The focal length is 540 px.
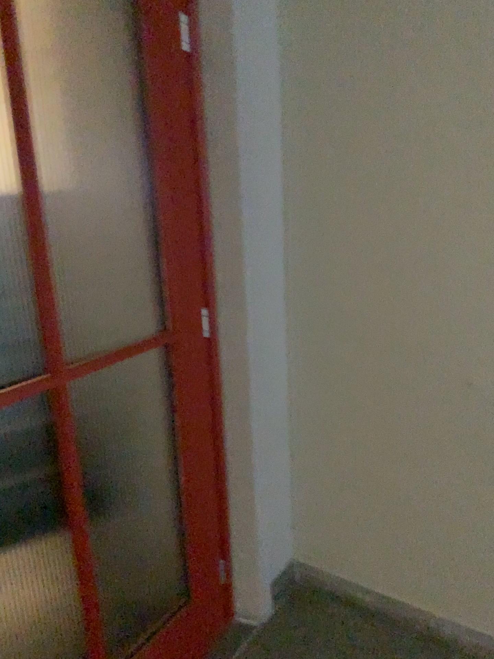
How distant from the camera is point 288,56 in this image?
1.67 metres

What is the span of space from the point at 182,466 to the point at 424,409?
0.76 meters

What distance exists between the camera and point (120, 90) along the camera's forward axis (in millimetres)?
1594

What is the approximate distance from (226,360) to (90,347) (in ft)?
1.50

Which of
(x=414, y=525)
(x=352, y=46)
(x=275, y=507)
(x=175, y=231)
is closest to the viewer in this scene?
(x=175, y=231)

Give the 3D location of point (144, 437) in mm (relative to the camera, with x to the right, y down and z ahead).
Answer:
(-350, 396, 1871)

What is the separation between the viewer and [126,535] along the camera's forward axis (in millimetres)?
1996

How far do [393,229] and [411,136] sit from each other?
26 centimetres

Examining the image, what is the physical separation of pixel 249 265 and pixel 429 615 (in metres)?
1.32

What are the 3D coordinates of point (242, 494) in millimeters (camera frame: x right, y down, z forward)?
(-14, 575, 1820)

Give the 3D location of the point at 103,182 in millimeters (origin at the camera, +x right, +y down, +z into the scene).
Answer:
(-444, -433, 1691)

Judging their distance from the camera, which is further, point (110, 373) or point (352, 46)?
point (110, 373)

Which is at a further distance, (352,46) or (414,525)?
(414,525)

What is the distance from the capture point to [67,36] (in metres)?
1.61

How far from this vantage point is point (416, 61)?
1473 millimetres

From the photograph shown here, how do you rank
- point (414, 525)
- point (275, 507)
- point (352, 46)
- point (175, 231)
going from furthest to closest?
point (275, 507) → point (414, 525) → point (352, 46) → point (175, 231)

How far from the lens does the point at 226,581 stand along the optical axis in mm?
1883

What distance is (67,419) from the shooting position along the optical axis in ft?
4.00

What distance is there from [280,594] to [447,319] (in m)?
1.20

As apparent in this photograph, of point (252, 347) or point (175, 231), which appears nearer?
point (175, 231)

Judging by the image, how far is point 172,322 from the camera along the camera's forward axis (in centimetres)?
152

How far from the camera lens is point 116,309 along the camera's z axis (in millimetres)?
1782

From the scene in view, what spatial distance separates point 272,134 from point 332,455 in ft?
3.65
